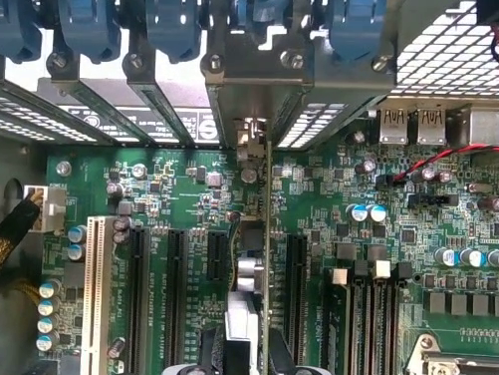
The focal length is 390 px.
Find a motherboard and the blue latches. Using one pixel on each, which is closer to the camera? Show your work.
Motherboard: at (190, 199), depth ≈ 21.0 cm
Blue latches: at (172, 20), depth ≈ 8.6 cm
Compare the depths: 8.6 < 21.0
Closer: blue latches
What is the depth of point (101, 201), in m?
0.21
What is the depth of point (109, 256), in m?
0.21
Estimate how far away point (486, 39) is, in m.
0.11
